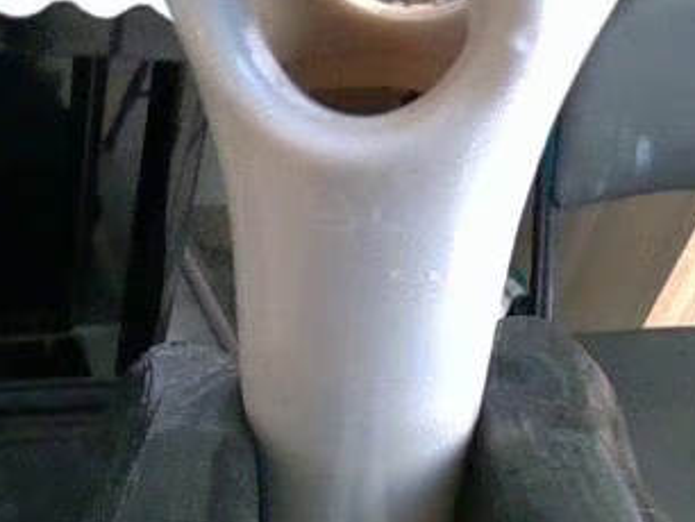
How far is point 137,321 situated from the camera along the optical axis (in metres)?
1.00

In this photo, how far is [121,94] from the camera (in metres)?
1.00

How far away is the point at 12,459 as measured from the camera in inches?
33.76

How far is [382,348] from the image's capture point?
70mm

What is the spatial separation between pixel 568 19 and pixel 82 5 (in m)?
0.65

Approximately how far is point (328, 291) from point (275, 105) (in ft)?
0.05

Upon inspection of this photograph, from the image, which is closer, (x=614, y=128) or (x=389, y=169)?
(x=389, y=169)

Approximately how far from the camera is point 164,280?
37.52 inches

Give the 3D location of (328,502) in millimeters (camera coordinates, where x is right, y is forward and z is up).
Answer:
(-2, 81, -22)

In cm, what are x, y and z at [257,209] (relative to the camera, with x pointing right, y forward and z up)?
(-0.7, 6.7, 0.4)

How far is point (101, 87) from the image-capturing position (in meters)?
0.98

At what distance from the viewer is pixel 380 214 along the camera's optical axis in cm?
6.3

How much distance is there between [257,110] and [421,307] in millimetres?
18

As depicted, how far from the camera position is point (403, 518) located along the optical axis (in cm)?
8.2

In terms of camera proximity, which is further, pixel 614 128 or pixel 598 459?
pixel 614 128

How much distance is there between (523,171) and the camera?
0.213 feet

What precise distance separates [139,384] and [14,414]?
0.89 metres

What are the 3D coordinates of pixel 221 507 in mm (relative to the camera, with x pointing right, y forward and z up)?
(-9, 68, -18)
